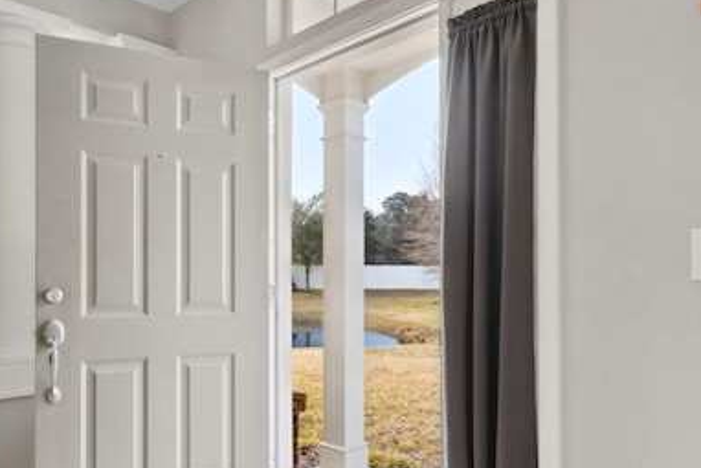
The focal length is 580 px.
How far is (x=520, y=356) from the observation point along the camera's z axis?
168cm

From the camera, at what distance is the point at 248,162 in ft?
8.30

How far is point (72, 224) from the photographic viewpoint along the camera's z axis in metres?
2.19

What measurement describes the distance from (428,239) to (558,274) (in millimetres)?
2111

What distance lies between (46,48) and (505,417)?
6.84ft

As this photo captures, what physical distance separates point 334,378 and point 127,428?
58.4 inches

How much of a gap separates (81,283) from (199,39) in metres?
1.47

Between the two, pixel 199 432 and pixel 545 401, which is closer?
pixel 545 401

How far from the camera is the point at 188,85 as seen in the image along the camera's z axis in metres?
2.41

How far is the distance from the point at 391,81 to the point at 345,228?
0.97 meters

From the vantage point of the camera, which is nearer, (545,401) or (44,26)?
(545,401)

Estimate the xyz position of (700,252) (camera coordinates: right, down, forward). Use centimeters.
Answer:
(81, 4, 137)

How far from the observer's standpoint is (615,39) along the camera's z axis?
5.04 feet

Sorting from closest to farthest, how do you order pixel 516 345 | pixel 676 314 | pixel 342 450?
pixel 676 314 < pixel 516 345 < pixel 342 450

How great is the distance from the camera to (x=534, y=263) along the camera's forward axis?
1.68m

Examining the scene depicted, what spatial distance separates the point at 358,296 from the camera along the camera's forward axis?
11.6ft

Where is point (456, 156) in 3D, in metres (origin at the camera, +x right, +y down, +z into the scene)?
(0.34, -0.25, 1.88)

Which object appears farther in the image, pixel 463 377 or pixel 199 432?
pixel 199 432

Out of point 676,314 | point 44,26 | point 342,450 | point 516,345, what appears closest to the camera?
point 676,314

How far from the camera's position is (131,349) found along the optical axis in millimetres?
2253

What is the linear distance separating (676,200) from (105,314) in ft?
6.42

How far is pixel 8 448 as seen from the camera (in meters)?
2.58

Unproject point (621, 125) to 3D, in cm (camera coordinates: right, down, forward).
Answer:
(69, -28, 152)
